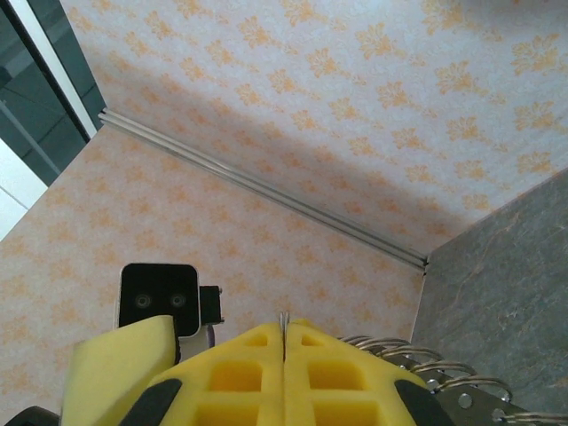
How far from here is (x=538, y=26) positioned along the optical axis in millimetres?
397

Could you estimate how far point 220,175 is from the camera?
3.067ft

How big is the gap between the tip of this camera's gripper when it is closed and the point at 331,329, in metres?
0.78

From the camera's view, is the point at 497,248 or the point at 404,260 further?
the point at 404,260

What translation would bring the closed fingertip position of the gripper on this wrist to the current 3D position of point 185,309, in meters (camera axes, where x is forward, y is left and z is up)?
(0.100, 0.057, -0.020)

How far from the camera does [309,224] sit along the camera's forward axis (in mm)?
931

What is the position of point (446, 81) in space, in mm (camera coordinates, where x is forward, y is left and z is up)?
(496, -230, 186)

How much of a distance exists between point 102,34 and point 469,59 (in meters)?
0.69

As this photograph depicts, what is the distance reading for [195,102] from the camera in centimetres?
77.0

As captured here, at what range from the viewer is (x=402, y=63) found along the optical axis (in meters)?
0.50

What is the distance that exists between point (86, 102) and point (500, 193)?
11.780ft

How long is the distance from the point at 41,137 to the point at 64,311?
2737 millimetres

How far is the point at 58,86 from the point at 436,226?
95.07 inches

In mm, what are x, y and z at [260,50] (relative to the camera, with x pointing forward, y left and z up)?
(584, 46, 270)

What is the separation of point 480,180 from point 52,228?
36.66 inches

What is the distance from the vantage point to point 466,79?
18.96 inches

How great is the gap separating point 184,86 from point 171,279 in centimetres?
64.3

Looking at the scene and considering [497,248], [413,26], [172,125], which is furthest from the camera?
[172,125]

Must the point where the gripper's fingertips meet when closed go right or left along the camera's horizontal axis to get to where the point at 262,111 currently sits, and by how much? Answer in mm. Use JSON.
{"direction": "left", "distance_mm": 52}

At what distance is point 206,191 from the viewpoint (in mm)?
920

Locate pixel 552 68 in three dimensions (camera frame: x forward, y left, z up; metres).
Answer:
(0.426, -0.328, 0.175)

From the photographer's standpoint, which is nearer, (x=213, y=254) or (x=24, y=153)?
(x=213, y=254)

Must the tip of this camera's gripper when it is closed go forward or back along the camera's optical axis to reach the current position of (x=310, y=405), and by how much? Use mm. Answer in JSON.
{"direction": "back", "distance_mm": 37}

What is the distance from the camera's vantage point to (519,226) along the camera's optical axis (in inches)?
22.27

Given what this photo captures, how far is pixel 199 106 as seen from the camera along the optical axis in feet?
2.55

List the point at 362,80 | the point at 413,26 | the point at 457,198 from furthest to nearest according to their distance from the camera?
1. the point at 457,198
2. the point at 362,80
3. the point at 413,26
